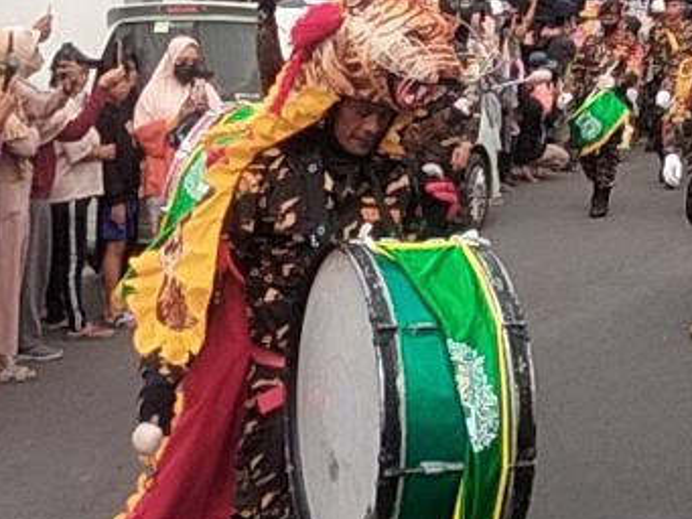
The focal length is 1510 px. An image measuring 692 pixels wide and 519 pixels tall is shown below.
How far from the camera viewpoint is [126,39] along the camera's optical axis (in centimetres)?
1028

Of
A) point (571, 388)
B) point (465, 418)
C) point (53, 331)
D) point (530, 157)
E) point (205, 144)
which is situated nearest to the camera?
point (465, 418)

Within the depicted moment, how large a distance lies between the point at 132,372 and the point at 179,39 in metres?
2.21

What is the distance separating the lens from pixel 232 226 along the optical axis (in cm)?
398

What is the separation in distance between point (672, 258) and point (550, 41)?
7.11 meters

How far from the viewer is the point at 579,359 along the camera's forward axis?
793 centimetres

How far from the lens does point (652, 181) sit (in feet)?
48.9

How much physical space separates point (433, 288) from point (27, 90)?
4832 millimetres

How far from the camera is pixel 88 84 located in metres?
8.60

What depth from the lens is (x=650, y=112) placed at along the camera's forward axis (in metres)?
15.3

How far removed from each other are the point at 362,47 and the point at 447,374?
87 cm

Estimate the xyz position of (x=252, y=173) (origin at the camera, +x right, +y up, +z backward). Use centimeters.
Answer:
(-25, 23, -399)

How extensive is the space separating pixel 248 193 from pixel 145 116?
5.09 m

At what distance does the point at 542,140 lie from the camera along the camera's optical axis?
1571cm

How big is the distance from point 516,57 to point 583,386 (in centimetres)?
900

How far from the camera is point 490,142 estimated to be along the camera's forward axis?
12591 mm

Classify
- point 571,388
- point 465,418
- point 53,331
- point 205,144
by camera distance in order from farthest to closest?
point 53,331 > point 571,388 > point 205,144 > point 465,418

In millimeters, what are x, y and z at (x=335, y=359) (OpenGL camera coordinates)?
(-23, -232, -3564)

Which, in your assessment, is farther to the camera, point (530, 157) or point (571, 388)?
point (530, 157)

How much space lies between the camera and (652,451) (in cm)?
643

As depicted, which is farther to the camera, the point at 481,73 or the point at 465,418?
the point at 481,73

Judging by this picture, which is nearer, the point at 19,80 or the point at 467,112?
the point at 19,80

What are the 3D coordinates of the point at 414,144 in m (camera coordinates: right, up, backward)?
(0.19, 0.32, -4.15)
